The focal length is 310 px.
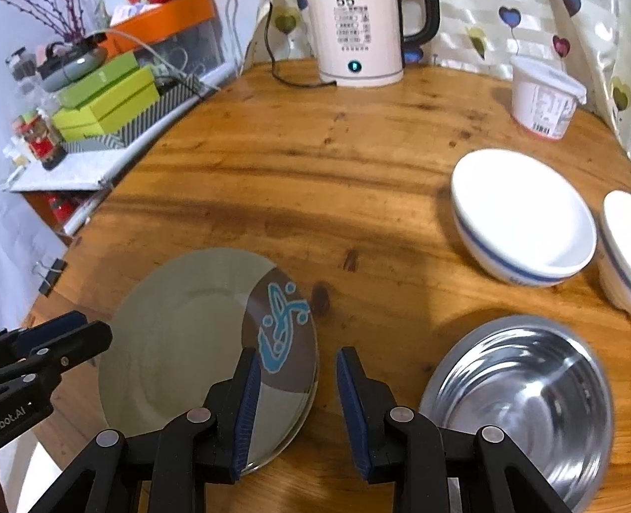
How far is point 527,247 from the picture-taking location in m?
0.178

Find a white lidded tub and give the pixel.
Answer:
(545, 97)

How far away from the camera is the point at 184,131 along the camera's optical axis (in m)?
0.409

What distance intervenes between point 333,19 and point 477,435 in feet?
1.562

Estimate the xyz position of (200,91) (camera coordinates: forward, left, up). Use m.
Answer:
(0.542, 0.232, 0.350)

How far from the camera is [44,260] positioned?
79.5 centimetres

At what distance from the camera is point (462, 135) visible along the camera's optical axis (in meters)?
0.313

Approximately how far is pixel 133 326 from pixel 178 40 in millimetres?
640

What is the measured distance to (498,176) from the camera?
189 mm

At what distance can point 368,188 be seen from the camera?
0.882ft

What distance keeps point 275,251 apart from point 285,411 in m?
0.131

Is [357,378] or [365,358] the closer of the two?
[357,378]

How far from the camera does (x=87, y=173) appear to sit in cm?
41.2

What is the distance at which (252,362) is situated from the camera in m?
0.104

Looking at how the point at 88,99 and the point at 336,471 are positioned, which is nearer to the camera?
the point at 336,471

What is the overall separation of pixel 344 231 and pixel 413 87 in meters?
0.320

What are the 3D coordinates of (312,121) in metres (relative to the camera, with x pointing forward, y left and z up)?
(0.361, 0.002, 0.171)

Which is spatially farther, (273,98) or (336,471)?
(273,98)
